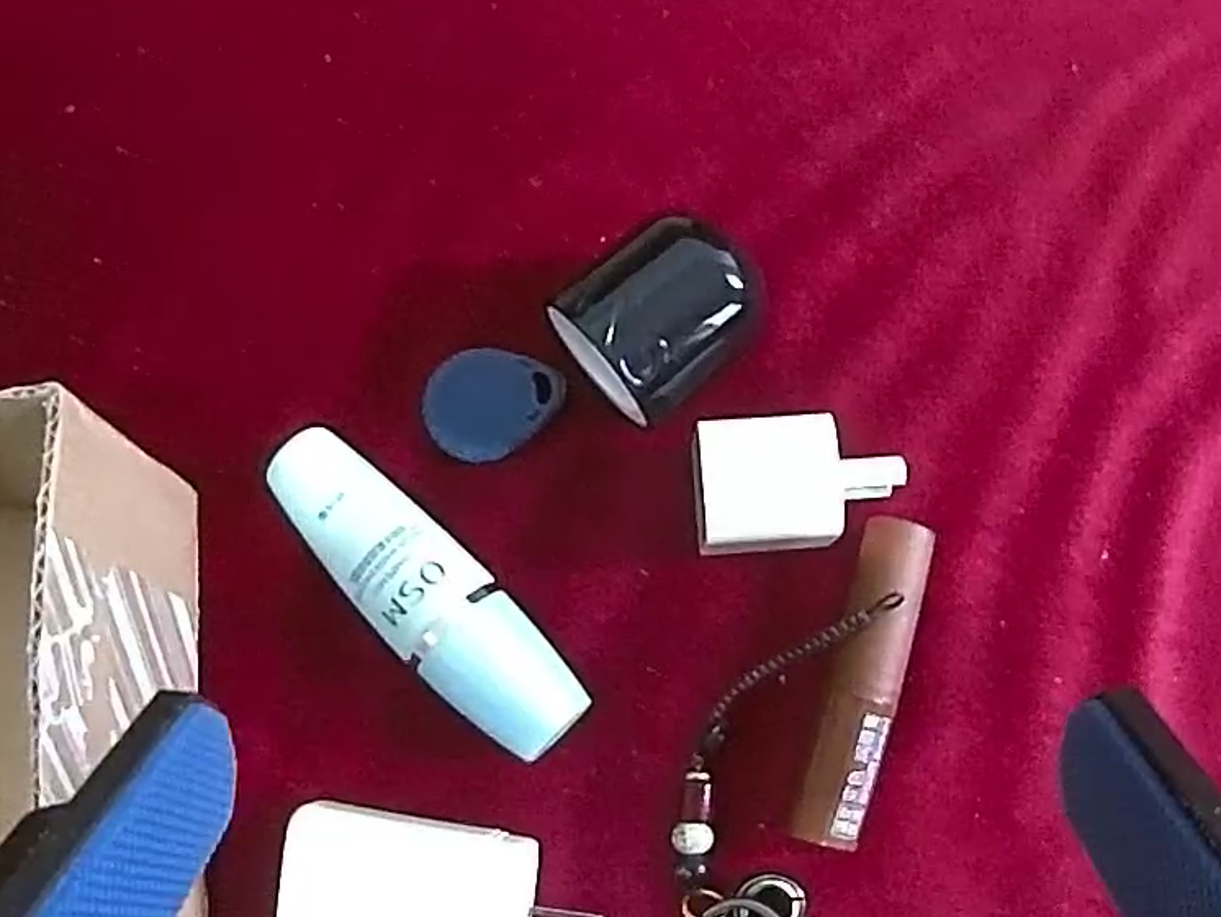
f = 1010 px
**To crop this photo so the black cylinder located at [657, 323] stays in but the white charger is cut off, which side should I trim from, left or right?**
Left

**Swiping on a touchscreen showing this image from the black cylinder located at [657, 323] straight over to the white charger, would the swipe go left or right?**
Left

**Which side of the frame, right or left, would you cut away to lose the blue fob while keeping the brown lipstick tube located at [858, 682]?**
Left

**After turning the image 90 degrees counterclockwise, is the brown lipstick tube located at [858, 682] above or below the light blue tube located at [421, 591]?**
Above

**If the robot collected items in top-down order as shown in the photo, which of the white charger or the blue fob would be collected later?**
The white charger

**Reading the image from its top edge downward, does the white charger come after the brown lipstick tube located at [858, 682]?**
Yes

